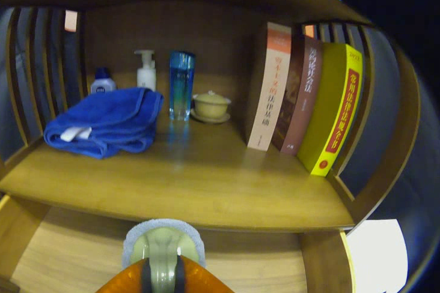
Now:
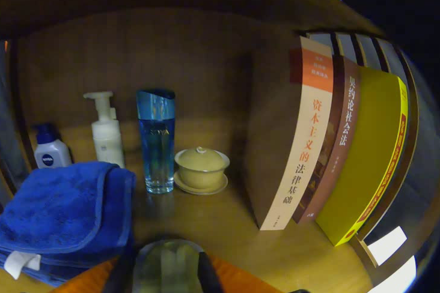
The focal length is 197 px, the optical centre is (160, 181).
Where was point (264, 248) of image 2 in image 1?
[246, 154]
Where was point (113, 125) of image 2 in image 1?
[152, 72]
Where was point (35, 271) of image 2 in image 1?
[83, 140]
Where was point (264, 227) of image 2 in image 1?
[250, 145]
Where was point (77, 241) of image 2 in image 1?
[121, 118]
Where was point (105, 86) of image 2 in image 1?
[149, 47]
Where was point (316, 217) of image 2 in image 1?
[296, 150]
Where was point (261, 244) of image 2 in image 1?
[245, 152]
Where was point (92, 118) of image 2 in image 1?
[138, 66]
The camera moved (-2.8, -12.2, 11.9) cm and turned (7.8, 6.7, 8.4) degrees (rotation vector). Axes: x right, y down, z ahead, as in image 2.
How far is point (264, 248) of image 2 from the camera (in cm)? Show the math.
In image 1: (246, 154)
Lens distortion: too large to triangulate
Depth: about 20.9 cm
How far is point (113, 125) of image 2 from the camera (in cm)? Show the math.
In image 1: (152, 72)
Lens distortion: too large to triangulate
Depth: about 29.2 cm
